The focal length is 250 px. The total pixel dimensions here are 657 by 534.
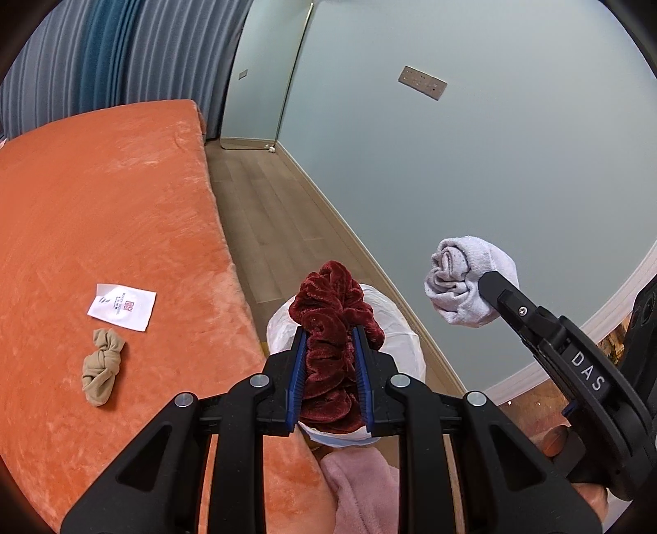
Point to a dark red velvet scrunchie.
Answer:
(329,304)

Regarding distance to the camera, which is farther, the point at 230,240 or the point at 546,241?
the point at 230,240

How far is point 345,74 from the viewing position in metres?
1.162

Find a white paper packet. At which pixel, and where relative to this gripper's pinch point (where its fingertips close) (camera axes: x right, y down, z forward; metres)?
[122,306], offset (-0.310, 0.024, 0.152)

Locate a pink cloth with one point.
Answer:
(361, 485)

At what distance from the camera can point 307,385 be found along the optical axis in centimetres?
10.0

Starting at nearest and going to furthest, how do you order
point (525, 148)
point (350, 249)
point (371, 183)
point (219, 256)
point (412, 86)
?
point (219, 256) → point (525, 148) → point (412, 86) → point (371, 183) → point (350, 249)

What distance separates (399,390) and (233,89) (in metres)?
2.099

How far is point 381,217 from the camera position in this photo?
119.3 cm

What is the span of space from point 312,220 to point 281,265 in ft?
1.393

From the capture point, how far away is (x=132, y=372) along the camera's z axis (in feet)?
0.783

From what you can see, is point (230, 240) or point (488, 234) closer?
point (488, 234)

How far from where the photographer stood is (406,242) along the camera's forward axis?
109.3 centimetres

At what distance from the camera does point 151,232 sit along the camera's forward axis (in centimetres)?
40.0

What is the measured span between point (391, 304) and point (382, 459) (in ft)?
0.900

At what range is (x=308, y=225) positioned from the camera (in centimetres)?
139.8

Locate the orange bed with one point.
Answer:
(103, 206)

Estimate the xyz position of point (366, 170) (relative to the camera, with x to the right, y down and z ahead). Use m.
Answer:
(0.188, -0.492, 1.211)

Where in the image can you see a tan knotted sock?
(101, 366)

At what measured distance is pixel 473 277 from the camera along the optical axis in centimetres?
14.0

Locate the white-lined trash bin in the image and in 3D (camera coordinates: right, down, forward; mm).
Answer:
[405, 349], at (135, 148, 423)

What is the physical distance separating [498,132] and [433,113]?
29.7cm

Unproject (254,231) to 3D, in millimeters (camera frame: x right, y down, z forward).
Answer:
(-375, -177, 1221)
